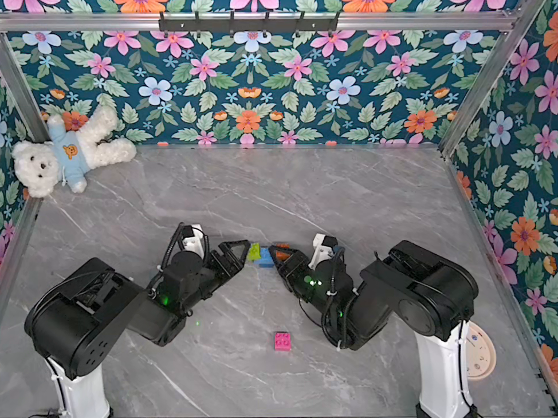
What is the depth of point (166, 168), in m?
1.177
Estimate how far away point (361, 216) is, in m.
1.081
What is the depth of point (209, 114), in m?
1.177
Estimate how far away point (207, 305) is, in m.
0.929
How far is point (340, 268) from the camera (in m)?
0.780
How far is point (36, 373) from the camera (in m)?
0.843
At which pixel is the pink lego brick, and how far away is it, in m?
(283, 340), 0.857 m
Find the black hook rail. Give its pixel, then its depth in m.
(268, 24), 0.929 m
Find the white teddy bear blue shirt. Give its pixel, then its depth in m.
(65, 157), 1.099 m
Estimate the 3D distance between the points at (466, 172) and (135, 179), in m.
0.930
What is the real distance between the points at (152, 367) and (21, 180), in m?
0.589
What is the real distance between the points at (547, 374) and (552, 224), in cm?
31.3
